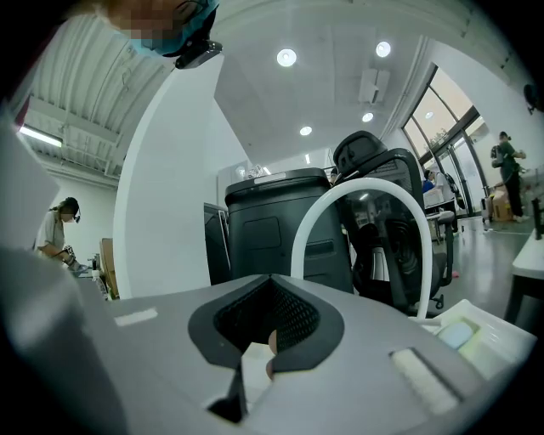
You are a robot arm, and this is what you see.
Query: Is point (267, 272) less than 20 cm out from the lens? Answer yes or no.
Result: no
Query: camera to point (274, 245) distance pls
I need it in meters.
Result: 0.511 m.
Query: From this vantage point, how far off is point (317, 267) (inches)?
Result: Maybe 18.4 in.
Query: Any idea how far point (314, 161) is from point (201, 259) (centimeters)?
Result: Straight line: 637.6 cm.
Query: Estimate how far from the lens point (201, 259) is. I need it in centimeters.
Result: It's 36.7 cm away.
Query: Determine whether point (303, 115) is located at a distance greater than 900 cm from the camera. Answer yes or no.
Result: no
